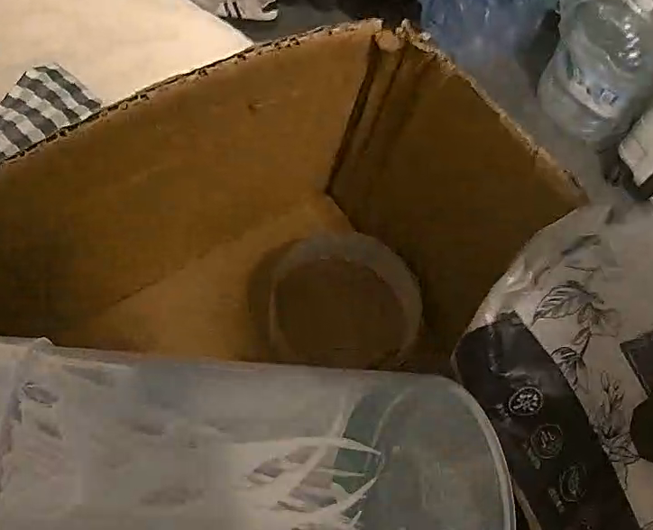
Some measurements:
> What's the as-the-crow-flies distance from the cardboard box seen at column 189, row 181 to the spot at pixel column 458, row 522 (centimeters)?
19.0 cm
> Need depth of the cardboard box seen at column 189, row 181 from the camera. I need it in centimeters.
23.4 cm
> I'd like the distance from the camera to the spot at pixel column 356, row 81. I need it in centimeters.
24.4 cm
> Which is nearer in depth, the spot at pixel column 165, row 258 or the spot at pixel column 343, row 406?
the spot at pixel column 343, row 406
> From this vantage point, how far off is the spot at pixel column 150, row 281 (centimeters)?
28.8 cm
